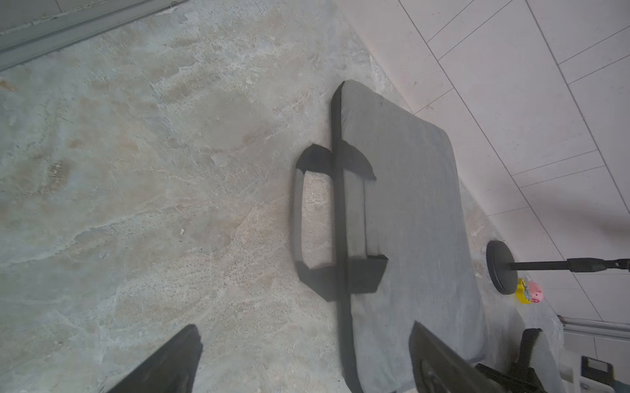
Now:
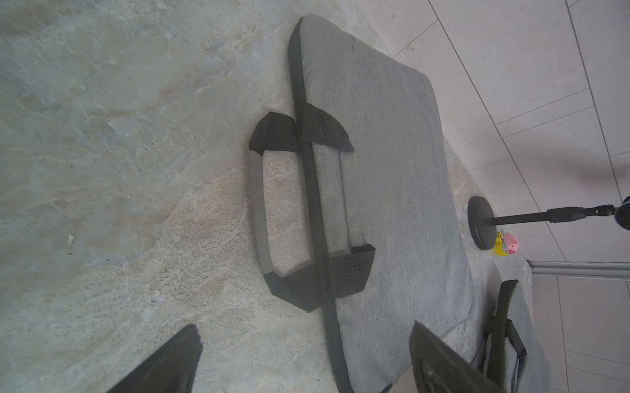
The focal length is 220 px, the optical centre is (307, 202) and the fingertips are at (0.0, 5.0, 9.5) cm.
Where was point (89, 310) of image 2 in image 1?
[186, 282]
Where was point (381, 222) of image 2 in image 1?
[395, 242]
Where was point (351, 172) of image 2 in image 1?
[372, 196]
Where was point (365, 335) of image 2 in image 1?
[374, 334]
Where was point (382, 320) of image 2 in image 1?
[390, 327]
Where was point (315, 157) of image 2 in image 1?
[344, 179]
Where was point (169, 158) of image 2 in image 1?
[244, 183]
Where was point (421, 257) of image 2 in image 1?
[431, 282]
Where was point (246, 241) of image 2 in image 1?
[290, 250]
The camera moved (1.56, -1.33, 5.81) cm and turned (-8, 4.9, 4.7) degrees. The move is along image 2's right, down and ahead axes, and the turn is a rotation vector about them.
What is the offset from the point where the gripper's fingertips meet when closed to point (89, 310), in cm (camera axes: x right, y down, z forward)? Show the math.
Match in image 1: (186, 282)
Lens distortion: small
Without the rotation = (186, 282) rotated by (8, -4.9, -4.7) degrees = (172, 262)
Disparity in x = 172 - 89 = 83 px
Pixels from centre = 172 - 307 = -135 px
Depth = (focal length * move right - pixels from centre * move ahead) / disparity = (220 * 1.56 - (-135) * 5.81) / 83 = (343.2 - (-784.35)) / 83 = 1127.55 / 83 = 13.6 cm
Right of the camera ≈ -13.6 cm
Down from the camera ≈ 6.2 cm
Offset = (right, down, depth) - fingertips = (-13.6, 6.2, 13.6) - (0.0, 5.0, 9.5) = (-13.6, 1.2, 4.1) cm
Between the fingers? no
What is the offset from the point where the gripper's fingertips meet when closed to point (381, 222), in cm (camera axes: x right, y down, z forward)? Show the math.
Match in image 1: (395, 242)
Lens distortion: small, but non-square pixels can throw off triangulation
Depth by eye ≈ 24.2 cm
Right of the camera = (x - centre x) * depth / focal length = (381 - 307) * 24.2 / 220 = 8.1 cm
Down from the camera = (y - centre y) * depth / focal length = (222 - 202) * 24.2 / 220 = 2.2 cm
Offset = (right, down, depth) - fingertips = (8.1, 2.2, 24.2) - (0.0, 5.0, 9.5) = (8.1, -2.8, 14.7) cm
Between the fingers? no
